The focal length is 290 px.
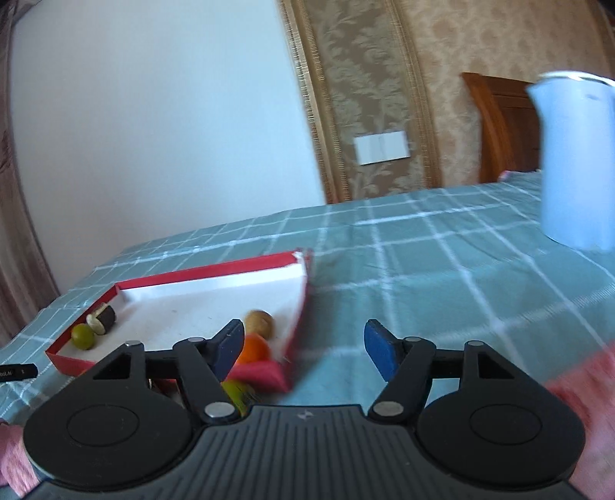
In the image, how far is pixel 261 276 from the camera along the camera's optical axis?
0.361 meters

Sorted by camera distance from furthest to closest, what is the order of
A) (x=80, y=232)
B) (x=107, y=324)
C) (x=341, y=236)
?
1. (x=80, y=232)
2. (x=341, y=236)
3. (x=107, y=324)

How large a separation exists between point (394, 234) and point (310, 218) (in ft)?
0.716

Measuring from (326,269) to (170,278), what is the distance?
8.76 inches

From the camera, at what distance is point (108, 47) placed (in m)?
0.654

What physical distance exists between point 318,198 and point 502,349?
84.2cm

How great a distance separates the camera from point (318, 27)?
0.681 meters

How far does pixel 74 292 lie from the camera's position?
52.6 cm

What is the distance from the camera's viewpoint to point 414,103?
80.2 centimetres

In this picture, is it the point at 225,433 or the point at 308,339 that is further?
the point at 308,339

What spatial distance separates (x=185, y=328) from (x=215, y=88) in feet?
2.677

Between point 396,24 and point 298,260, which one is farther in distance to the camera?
point 396,24

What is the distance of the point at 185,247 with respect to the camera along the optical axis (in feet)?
1.943

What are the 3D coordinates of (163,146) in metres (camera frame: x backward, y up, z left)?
(-0.835, 0.370, 0.476)

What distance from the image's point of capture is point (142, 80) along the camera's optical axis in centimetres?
73.7

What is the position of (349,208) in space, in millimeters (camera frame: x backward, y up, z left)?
(-607, 104, -97)

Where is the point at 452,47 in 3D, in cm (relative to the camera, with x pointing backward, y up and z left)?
(-77.8, 80.3, -56.9)

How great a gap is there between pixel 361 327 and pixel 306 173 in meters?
0.764

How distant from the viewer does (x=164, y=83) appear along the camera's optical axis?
0.757m

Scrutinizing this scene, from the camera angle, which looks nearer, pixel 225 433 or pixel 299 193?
pixel 225 433

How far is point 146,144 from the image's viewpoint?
0.822 metres

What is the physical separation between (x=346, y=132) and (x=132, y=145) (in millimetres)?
727

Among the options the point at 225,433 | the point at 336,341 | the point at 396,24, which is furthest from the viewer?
the point at 396,24
